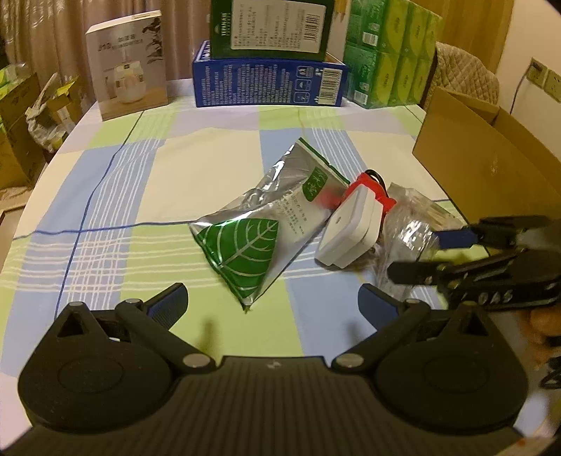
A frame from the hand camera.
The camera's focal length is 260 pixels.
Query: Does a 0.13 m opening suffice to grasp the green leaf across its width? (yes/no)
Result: Yes.
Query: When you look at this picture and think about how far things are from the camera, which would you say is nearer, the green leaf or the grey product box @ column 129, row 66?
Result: The green leaf.
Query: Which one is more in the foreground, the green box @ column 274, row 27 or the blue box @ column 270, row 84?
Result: The green box.
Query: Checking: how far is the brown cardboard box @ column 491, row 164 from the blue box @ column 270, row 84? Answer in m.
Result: 0.371 m.
